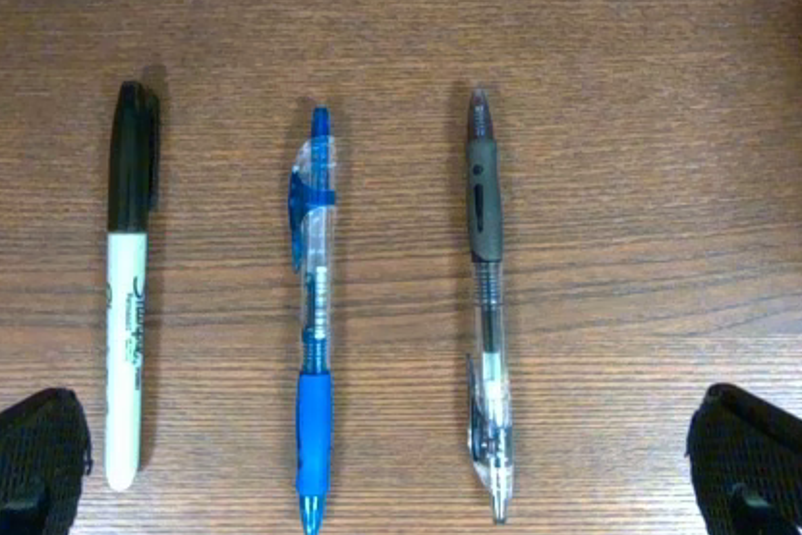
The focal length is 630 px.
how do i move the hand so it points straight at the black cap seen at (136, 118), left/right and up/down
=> Left 0.086 m, up 0.005 m
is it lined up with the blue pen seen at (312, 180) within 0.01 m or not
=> No
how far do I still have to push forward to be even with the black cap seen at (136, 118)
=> 0.127 m
